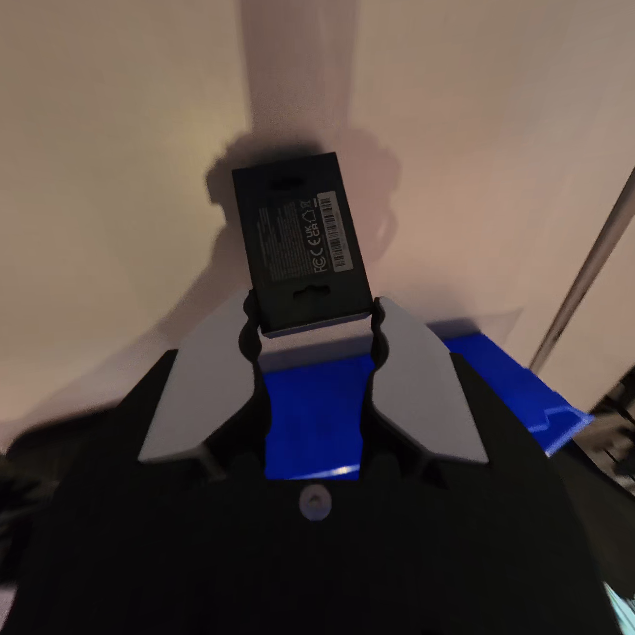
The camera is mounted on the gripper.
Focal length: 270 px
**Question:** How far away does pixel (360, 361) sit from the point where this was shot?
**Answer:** 25.6cm

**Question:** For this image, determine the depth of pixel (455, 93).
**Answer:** 13.8cm

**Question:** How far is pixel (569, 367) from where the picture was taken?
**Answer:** 35.6cm

